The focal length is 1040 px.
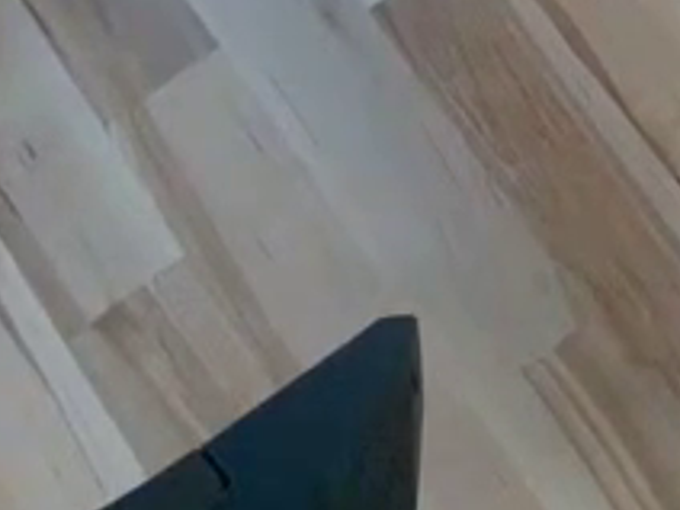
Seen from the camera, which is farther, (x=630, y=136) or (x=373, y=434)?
(x=630, y=136)

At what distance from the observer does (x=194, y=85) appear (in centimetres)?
33.3

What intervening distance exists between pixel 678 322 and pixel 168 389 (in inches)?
5.93

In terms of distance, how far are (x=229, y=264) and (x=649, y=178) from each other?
12.8 cm

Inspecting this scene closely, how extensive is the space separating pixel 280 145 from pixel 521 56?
0.078 metres

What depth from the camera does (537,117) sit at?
1.017 feet

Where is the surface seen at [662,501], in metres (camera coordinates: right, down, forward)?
(0.092, 0.070, 0.290)

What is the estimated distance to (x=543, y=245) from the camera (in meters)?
0.305

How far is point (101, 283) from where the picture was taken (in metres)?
0.331

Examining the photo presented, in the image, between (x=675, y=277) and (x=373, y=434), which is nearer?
(x=373, y=434)

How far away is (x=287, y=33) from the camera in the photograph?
32.9cm

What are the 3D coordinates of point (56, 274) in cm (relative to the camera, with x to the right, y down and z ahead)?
(-8.3, 0.5, 33.4)

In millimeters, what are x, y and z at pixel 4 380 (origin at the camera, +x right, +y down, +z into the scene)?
(-96, 36, 333)

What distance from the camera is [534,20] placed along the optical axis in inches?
12.35

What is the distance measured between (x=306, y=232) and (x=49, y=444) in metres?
0.096

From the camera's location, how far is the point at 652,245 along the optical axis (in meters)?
0.299

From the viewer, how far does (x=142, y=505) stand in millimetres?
71

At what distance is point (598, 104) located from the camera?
1.007 feet

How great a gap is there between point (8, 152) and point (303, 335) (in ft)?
0.358
